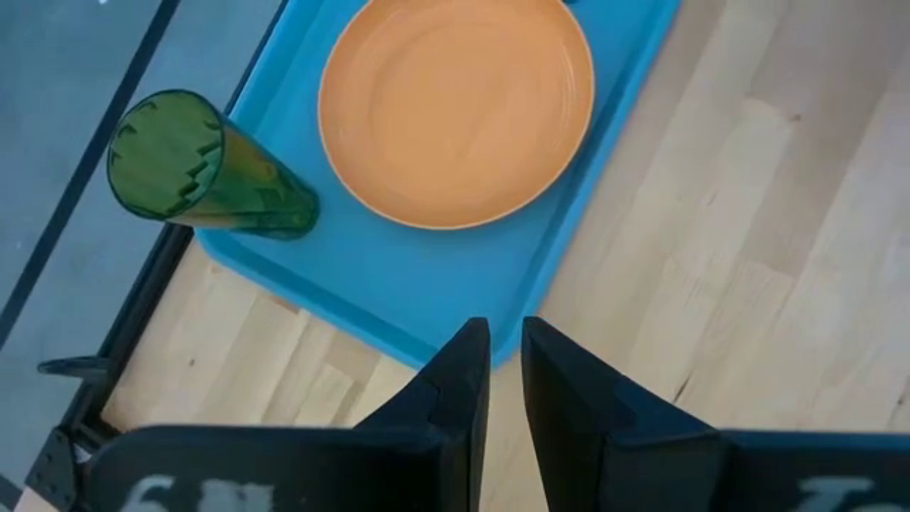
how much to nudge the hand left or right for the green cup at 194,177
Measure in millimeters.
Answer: left: 218 mm
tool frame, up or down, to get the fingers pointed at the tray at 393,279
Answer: down
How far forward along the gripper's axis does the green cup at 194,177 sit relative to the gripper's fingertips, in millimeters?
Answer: around 260 mm
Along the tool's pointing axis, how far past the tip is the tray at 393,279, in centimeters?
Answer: around 29.7 cm
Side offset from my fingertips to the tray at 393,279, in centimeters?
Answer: left: 7.2 cm
